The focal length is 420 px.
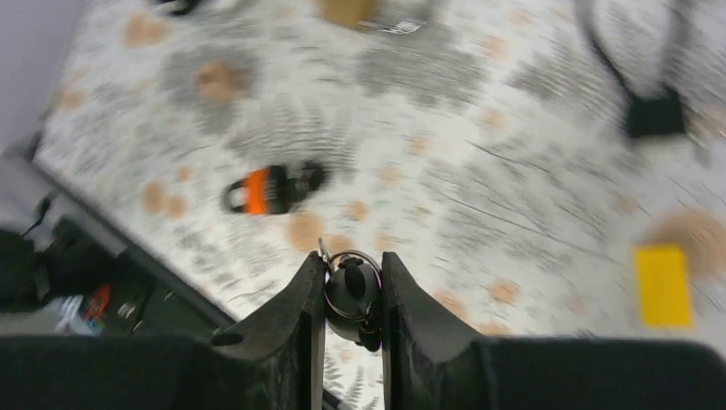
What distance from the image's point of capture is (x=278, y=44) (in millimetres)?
422

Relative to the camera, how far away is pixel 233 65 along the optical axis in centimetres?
44.5

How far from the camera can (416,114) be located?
353 mm

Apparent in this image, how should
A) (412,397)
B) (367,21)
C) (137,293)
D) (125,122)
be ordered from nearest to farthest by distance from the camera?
(412,397) → (367,21) → (137,293) → (125,122)

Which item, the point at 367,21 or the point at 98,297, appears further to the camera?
the point at 98,297

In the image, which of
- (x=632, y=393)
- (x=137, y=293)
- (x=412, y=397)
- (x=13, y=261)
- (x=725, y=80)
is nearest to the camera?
(x=632, y=393)

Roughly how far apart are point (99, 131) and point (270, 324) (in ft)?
1.881

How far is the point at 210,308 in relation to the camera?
432mm

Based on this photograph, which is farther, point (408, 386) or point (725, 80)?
point (725, 80)

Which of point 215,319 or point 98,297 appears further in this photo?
point 98,297

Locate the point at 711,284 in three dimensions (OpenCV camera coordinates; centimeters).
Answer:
(21.8, 5.0, 26.1)

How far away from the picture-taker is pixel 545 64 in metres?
0.313

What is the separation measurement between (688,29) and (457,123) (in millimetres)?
160

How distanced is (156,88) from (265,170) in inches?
8.58

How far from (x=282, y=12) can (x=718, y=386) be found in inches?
17.98

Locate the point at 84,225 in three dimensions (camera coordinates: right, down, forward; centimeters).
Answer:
(-36.1, 2.7, 52.9)

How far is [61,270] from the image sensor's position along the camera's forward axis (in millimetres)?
455

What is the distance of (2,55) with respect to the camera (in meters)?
0.591

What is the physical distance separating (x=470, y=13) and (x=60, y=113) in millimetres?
572

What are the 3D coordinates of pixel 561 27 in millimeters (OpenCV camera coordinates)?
(147, -132, 310)

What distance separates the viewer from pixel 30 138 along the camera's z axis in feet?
2.094

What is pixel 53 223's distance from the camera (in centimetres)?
55.5

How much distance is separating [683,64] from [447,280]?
21.7 cm
